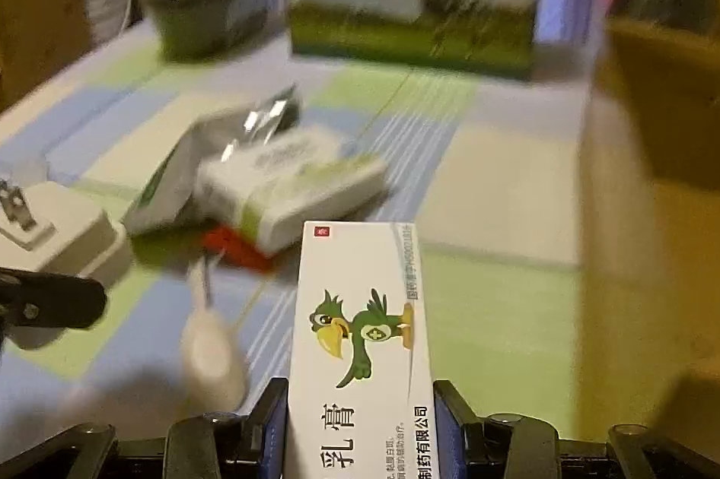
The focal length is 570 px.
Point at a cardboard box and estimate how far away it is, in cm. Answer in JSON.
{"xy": [359, 477], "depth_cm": 12.0}
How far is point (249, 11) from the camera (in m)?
0.660
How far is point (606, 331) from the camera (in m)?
0.231
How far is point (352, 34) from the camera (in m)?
0.599
